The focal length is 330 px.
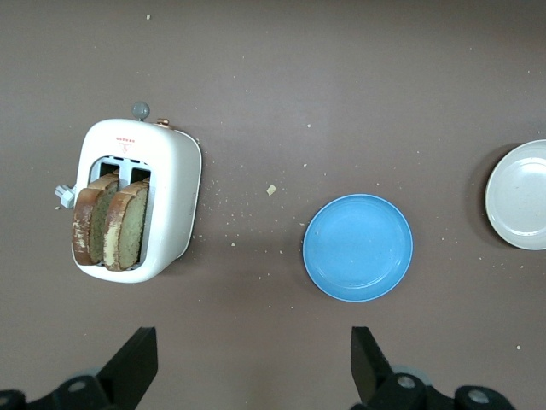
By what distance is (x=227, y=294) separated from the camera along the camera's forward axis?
624 millimetres

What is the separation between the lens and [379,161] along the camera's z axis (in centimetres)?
59.6

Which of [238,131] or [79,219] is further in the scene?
[238,131]

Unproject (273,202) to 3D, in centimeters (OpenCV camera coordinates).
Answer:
(-0.4, -1.2, 60.3)

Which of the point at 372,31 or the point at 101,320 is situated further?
the point at 101,320

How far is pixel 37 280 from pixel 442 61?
0.839m

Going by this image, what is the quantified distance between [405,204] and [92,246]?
50.8 cm

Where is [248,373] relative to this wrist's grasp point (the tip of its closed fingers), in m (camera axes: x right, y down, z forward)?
(-0.043, 0.261, 0.481)

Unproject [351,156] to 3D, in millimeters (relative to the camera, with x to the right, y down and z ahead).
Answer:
(135, -93, 595)

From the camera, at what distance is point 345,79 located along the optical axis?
57.7 centimetres

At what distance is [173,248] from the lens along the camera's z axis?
1.640 feet

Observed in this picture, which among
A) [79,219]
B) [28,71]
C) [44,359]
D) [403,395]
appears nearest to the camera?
[403,395]

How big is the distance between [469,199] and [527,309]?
251mm

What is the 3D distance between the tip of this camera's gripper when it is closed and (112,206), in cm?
28.6

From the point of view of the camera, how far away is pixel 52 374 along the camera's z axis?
638 mm

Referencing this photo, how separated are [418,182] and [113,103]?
22.13 inches

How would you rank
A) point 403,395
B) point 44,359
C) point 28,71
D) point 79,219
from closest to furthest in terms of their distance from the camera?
point 403,395 < point 79,219 < point 28,71 < point 44,359

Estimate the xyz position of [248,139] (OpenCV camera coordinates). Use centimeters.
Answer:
(-4.8, -12.2, 58.8)

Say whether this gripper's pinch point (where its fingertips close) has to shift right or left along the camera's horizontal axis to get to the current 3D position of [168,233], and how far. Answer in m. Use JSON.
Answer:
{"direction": "left", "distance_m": 0.139}

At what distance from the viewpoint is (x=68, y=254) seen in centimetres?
60.9

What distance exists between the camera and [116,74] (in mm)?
570

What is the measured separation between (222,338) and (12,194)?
1.530 ft

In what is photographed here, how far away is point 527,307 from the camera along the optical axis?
0.635m

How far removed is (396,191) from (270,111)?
0.884ft

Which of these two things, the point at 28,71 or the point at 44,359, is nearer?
the point at 28,71

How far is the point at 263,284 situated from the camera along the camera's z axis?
622mm

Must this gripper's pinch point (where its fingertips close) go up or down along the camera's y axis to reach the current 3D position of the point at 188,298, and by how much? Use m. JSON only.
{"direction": "down", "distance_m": 0.107}
